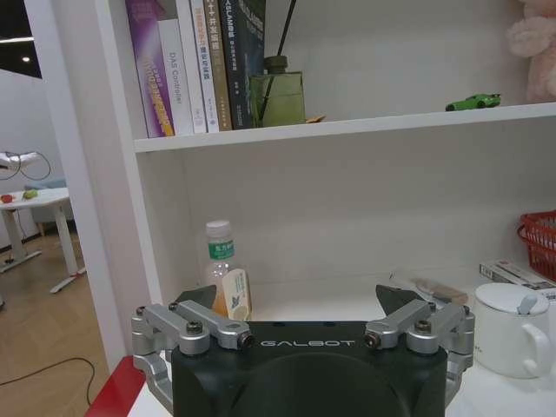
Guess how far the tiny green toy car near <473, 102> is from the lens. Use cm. 55.0
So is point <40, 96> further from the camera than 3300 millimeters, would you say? yes
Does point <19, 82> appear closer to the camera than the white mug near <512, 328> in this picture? no
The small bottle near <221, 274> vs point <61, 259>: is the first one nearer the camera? yes
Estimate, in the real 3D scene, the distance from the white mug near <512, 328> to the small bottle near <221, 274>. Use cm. 40.9
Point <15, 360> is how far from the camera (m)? 1.892
